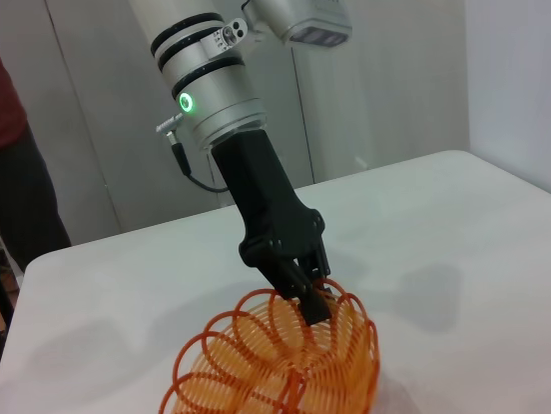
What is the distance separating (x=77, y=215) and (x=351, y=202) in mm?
1261

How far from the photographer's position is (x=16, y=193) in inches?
51.56

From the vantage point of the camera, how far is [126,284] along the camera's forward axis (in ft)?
2.16

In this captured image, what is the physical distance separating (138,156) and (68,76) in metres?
0.29

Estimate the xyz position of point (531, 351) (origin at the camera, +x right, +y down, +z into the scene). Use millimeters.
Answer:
(198, 111, 471)

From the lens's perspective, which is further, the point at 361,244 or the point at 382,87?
the point at 382,87

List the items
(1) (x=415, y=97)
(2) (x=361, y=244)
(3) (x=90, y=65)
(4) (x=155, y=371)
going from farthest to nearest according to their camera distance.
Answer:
(3) (x=90, y=65) → (1) (x=415, y=97) → (2) (x=361, y=244) → (4) (x=155, y=371)

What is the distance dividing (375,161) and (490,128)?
568 mm

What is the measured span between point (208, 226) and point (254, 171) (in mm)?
363

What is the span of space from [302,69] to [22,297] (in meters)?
1.22

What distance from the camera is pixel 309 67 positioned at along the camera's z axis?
64.95 inches

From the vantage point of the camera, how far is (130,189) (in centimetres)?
182.2

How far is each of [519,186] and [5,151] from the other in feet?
3.28

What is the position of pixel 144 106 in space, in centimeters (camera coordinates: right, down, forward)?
(-37.5, -28.7, 173.2)

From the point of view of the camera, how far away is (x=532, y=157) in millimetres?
720

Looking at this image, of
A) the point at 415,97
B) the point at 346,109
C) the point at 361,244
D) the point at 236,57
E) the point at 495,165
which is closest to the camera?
the point at 236,57

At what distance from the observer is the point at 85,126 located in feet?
5.65

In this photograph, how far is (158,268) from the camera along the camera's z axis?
0.68m

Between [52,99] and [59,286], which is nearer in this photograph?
[59,286]

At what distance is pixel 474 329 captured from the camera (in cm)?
50.4

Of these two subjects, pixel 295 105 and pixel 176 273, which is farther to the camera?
pixel 295 105

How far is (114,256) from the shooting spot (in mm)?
723

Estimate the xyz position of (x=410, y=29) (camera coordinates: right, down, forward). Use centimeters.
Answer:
(23.1, -30.3, 103.5)
